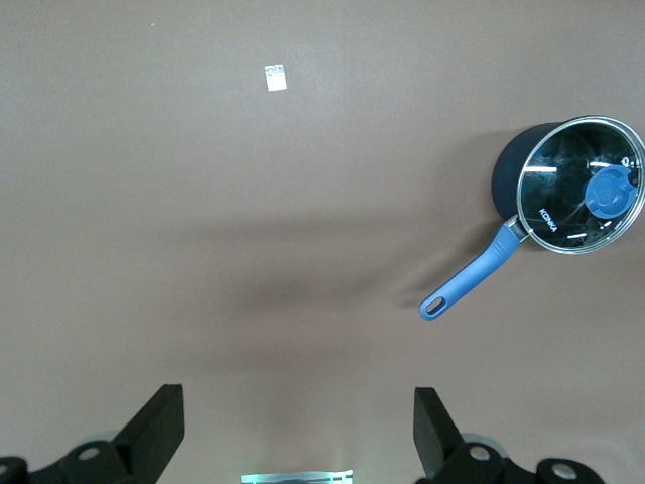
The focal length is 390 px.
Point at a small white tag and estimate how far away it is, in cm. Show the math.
Pixel: (274, 77)
Edges: (274, 65), (277, 91)
Size in pixels = √((277 - 274)² + (91 - 65)²) = 26 px
Actual size ≈ 3.2 cm
Depth = focal length × actual size / size in pixels = 390 × 3.2 / 26 = 48.0 cm
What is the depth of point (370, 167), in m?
0.544
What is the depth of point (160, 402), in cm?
13.4
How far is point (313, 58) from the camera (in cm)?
50.3
